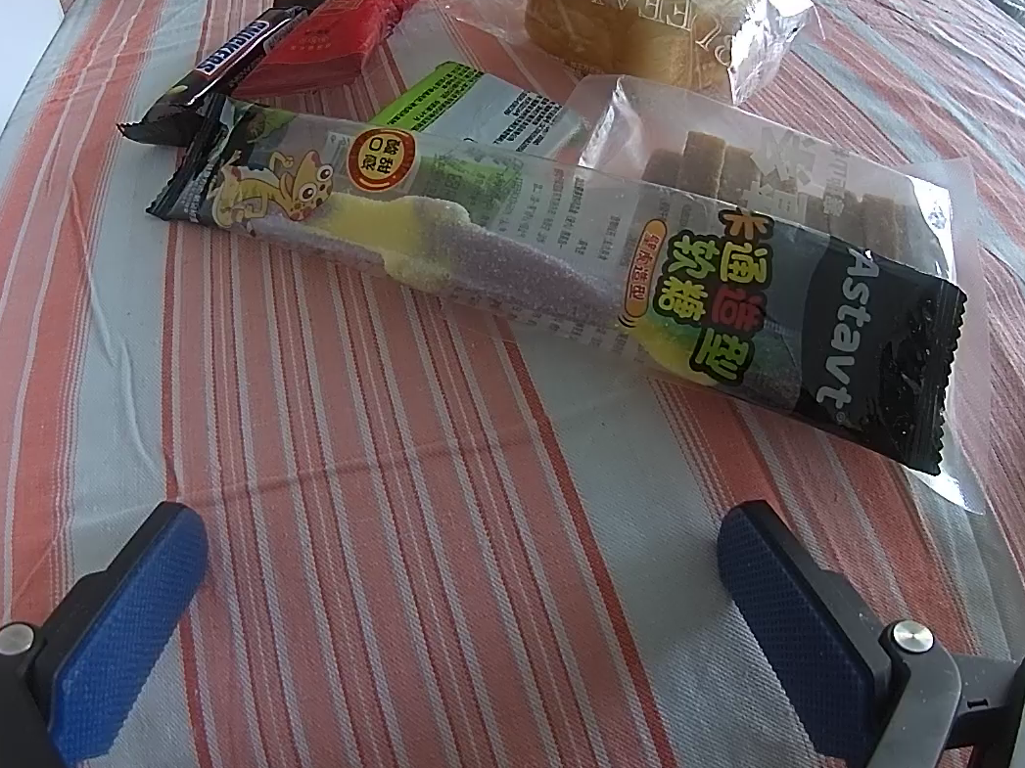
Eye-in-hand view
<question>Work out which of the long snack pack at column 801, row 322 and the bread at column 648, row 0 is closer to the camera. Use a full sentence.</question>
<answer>Comparing the long snack pack at column 801, row 322 with the bread at column 648, row 0, the nearer to the camera is the long snack pack.</answer>
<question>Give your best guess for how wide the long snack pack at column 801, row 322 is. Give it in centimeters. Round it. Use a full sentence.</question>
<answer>To fit around the long snack pack at column 801, row 322, the fingers should spread 4 centimeters.</answer>
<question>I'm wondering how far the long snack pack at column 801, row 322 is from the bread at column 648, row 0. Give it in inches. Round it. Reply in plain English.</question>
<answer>Straight-line distance, the bread at column 648, row 0 to the long snack pack at column 801, row 322: 5 inches.</answer>
